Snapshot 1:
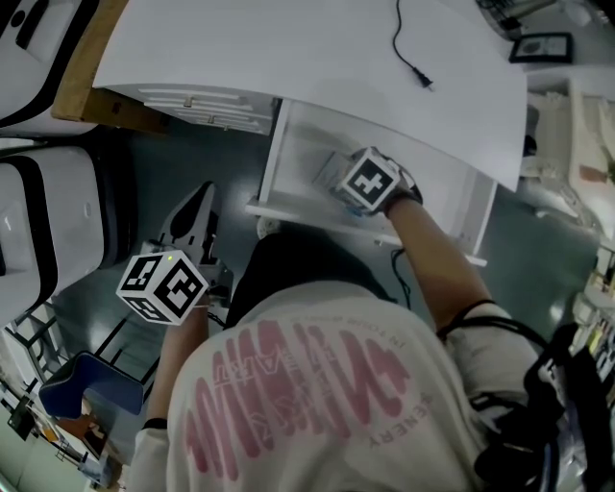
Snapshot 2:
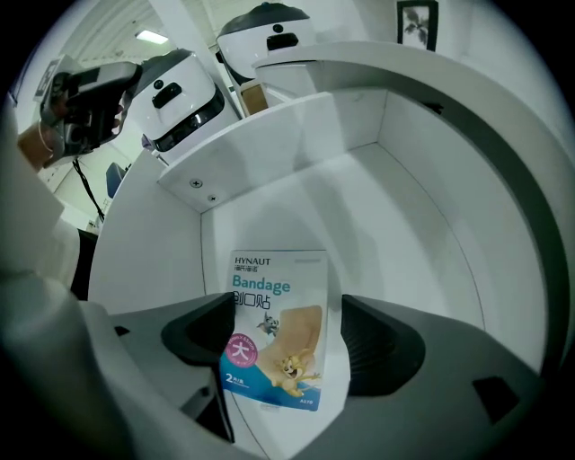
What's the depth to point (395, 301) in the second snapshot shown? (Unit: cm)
The camera is separated from point (395, 301) in the second snapshot shown by 9.1 cm.
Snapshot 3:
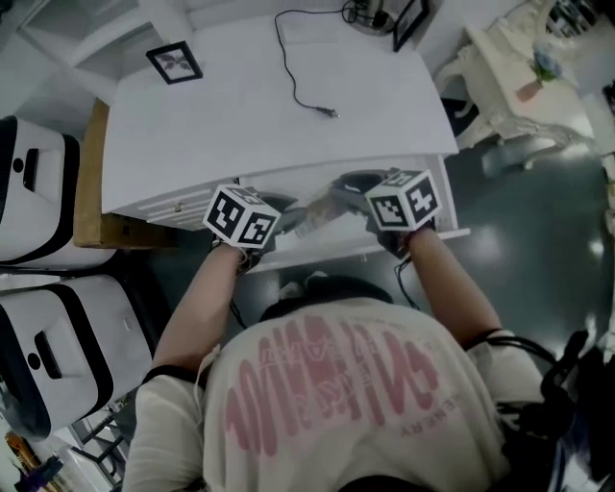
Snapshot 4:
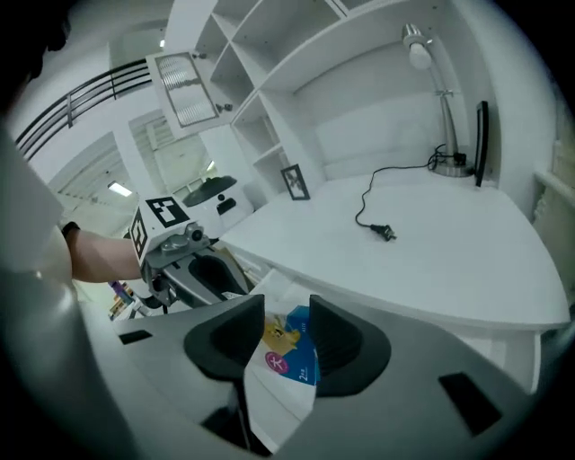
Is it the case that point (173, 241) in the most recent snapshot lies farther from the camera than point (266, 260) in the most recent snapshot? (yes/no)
no
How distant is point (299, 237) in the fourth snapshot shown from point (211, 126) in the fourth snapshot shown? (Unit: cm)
From point (211, 126) in the fourth snapshot shown to point (299, 237) in the fourth snapshot shown it is 69.6 cm.
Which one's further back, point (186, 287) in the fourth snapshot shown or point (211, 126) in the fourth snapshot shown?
Between point (186, 287) in the fourth snapshot shown and point (211, 126) in the fourth snapshot shown, the greater distance from the camera belongs to point (211, 126) in the fourth snapshot shown.
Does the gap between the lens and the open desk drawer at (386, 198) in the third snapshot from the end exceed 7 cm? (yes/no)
yes
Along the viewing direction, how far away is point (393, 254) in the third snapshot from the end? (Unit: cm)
The estimated depth of point (393, 254) in the third snapshot from the end from the camera is 10.5 cm.
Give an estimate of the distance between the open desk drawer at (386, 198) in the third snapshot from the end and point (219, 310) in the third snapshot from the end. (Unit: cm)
The estimated distance from point (219, 310) in the third snapshot from the end to the open desk drawer at (386, 198) in the third snapshot from the end is 17.5 cm.
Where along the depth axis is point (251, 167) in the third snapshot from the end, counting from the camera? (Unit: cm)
In camera coordinates, point (251, 167) in the third snapshot from the end has a depth of 14.8 cm.
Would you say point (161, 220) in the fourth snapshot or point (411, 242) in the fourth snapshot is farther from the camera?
Of point (161, 220) in the fourth snapshot and point (411, 242) in the fourth snapshot, the one sitting further away is point (411, 242) in the fourth snapshot.
